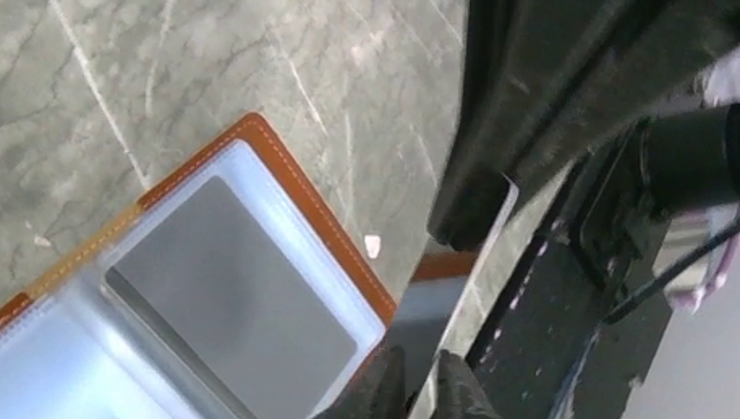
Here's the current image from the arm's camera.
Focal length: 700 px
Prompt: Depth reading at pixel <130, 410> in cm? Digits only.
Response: 21.9

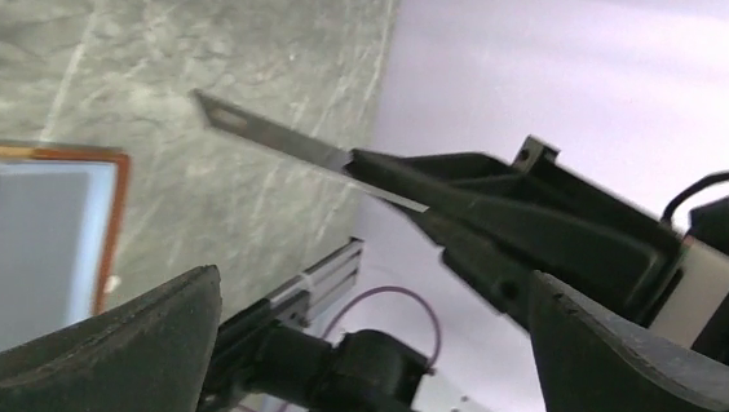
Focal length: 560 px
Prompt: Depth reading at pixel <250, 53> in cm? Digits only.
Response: 37.8

